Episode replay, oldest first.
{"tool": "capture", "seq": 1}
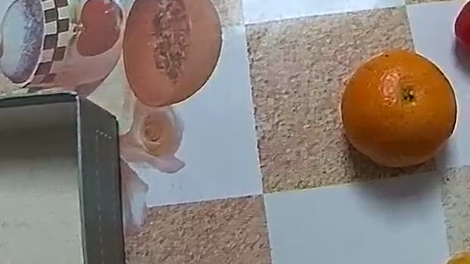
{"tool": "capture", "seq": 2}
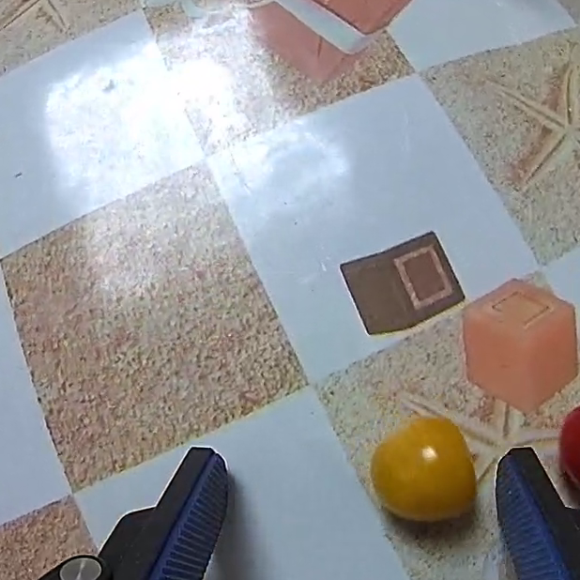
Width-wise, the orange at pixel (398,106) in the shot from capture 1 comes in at 38 mm.
